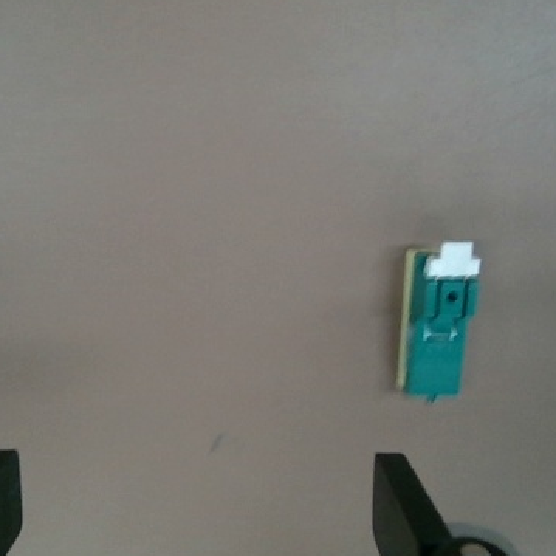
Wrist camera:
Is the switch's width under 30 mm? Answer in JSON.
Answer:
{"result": false}
